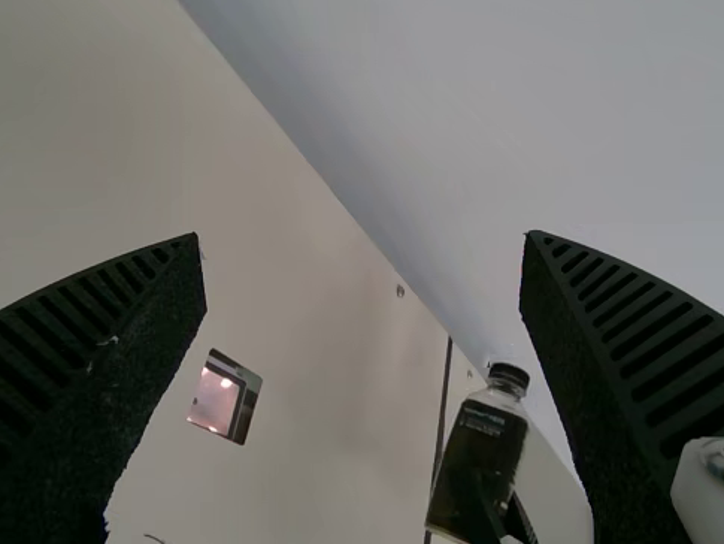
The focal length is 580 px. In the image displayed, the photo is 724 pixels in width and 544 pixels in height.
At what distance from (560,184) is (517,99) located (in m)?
0.109

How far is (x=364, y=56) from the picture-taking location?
18.11 inches

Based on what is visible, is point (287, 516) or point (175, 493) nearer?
point (175, 493)

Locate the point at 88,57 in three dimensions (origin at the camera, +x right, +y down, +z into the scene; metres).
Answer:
(-0.158, -0.124, 0.337)

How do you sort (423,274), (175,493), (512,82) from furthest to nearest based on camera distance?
(423,274) → (512,82) → (175,493)

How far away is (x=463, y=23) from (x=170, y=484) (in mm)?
373

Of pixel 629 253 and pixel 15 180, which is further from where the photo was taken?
pixel 629 253

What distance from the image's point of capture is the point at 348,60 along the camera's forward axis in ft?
1.533

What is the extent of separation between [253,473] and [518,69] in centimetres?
36.7

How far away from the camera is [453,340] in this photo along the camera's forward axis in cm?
80.0

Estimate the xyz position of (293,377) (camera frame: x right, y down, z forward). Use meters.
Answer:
(-0.056, 0.087, 0.492)

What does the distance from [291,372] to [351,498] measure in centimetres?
15.2

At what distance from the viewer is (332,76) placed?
486 millimetres

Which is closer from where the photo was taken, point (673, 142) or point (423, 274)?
point (673, 142)

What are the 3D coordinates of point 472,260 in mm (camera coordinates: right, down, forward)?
(129, -13, 672)

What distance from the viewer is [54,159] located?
318 mm

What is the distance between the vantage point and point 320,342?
52.7 centimetres

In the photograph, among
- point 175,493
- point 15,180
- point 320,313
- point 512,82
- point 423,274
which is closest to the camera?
point 15,180

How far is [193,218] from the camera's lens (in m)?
0.404

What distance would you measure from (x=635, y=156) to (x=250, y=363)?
0.362m

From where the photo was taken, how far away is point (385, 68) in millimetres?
466

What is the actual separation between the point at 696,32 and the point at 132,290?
42.4 cm

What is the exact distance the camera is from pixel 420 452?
2.259ft
